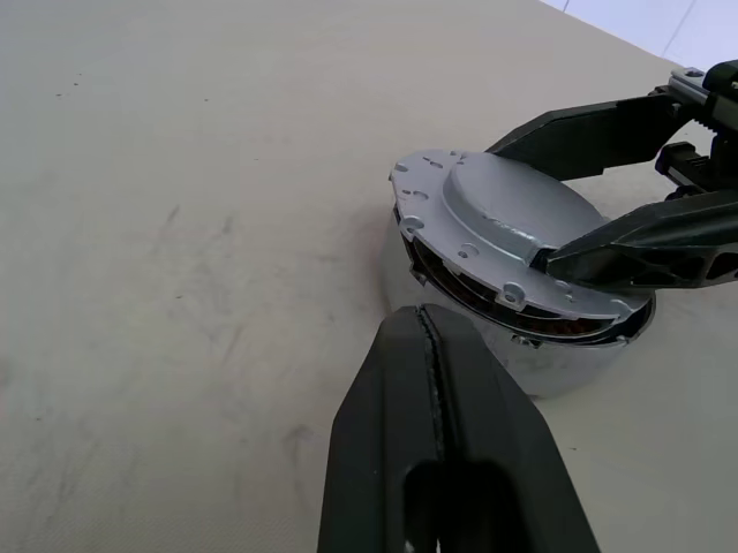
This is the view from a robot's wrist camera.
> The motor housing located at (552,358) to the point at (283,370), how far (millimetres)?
About 82 millimetres
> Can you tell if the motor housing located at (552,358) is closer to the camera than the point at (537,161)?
Yes
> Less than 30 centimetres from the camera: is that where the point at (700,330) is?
Yes
